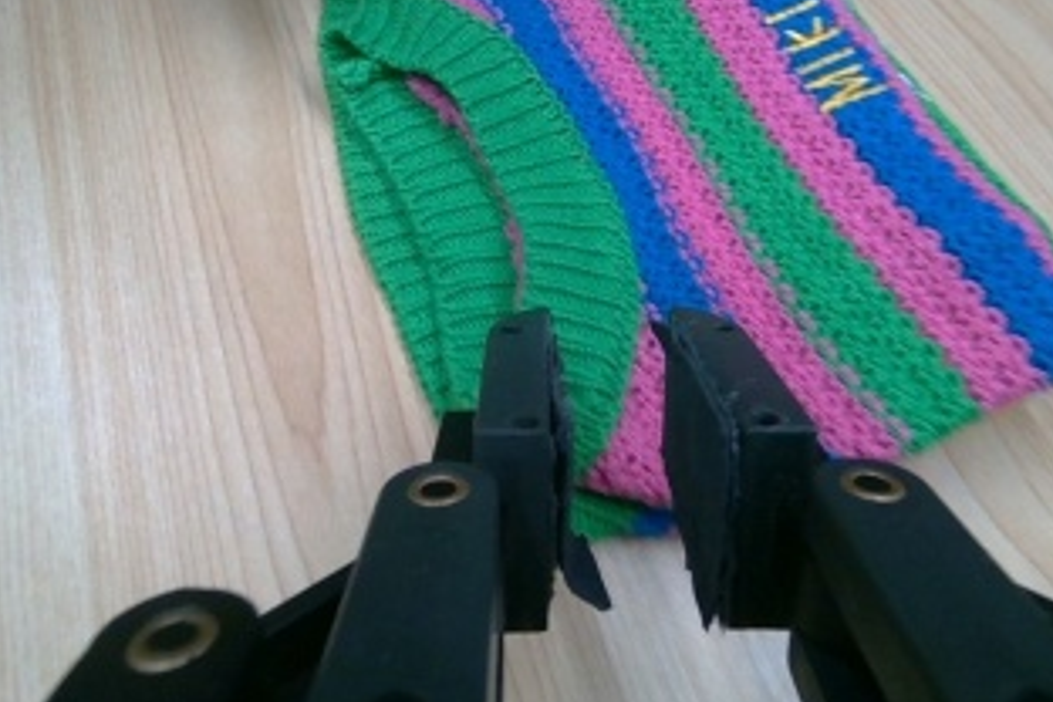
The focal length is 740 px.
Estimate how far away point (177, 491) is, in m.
0.129
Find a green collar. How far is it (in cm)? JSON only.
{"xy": [477, 200], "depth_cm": 15.8}
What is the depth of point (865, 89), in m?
0.160
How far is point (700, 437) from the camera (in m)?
0.082
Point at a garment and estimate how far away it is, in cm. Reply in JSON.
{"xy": [781, 167], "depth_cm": 15.5}
